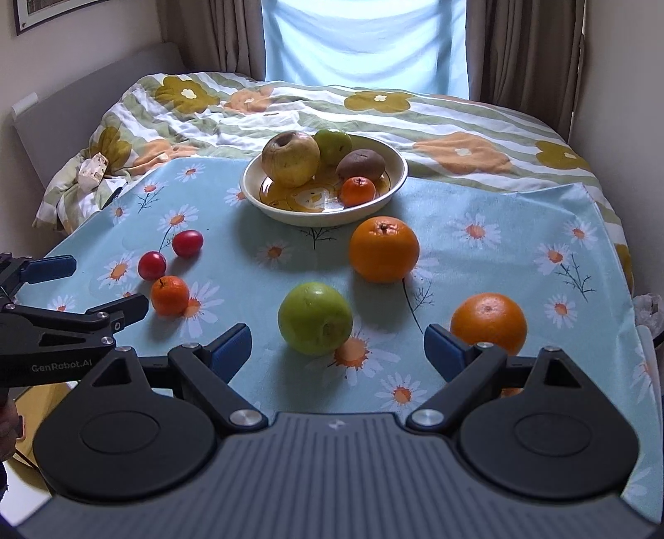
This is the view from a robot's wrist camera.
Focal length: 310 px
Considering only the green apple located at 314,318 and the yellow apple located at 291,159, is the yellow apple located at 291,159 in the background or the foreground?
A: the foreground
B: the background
B
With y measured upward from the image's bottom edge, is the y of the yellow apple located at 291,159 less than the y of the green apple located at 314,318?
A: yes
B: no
B
